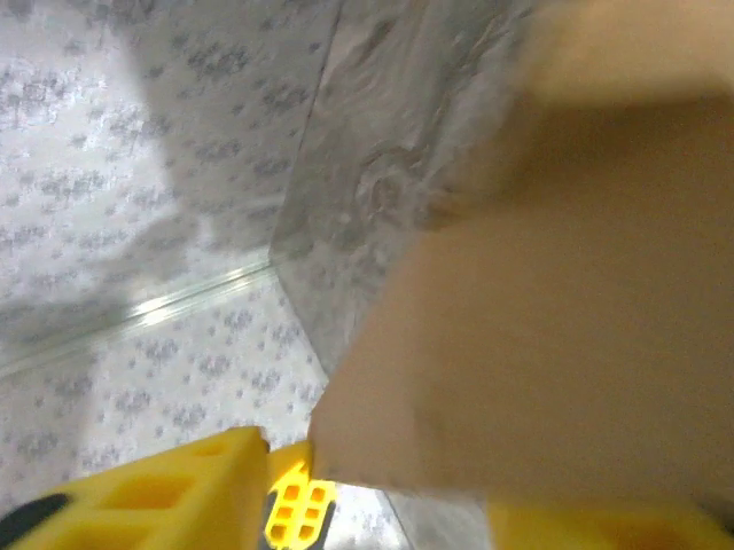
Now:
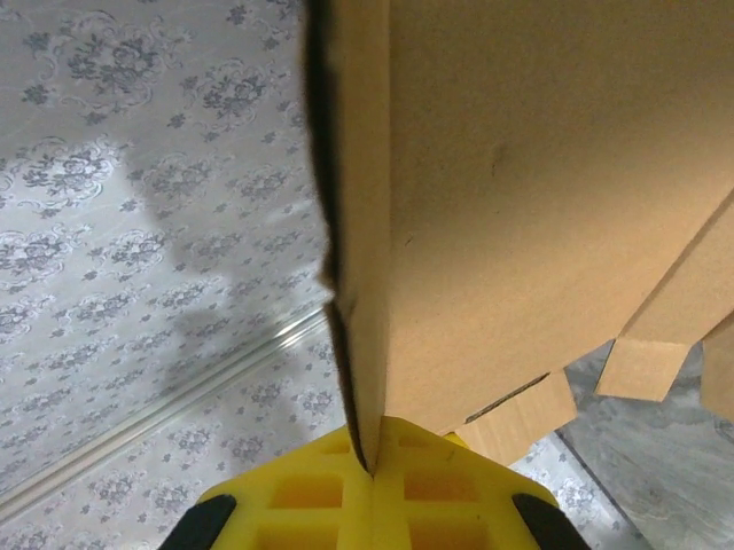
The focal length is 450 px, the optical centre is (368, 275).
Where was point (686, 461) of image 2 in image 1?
[453, 516]
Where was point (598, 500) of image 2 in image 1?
[392, 527]
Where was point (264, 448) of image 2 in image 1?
[57, 448]
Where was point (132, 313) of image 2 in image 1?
out of view
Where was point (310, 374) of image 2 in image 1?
[131, 372]
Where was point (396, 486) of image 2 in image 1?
on the gripper
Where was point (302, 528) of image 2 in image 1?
on the gripper
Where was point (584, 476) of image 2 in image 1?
[385, 505]
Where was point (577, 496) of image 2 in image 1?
[374, 524]
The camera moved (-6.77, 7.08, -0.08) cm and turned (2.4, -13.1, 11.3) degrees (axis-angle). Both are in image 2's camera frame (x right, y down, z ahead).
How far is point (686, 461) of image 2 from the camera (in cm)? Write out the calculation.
Same point in image 1: (453, 516)
Lens distortion: small
Without the rotation = (453, 516) rotated by (-2.4, 13.1, -11.3) degrees = (624, 529)
Shift in y = 529 - 461 = 68 px
Pixels from centre = 529 - 275 = 254 px
Depth = (focal length × move down - pixels from centre × move ahead) / shift = (450 × 7.08 - 254 × (-0.08)) / 68 = (3186 - (-20.32)) / 68 = 3206.32 / 68 = 47.2 cm
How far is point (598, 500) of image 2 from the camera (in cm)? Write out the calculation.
Same point in image 1: (392, 527)
Lens distortion: small
Without the rotation = (392, 527) rotated by (-2.4, 13.1, -11.3) degrees = (556, 546)
Shift in y = 546 - 500 = 46 px
Pixels from centre = 546 - 275 = 271 px
Depth = (focal length × move down - pixels from centre × move ahead) / shift = (450 × 7.08 - 271 × (-0.08)) / 46 = (3186 - (-21.68)) / 46 = 3207.68 / 46 = 69.7 cm
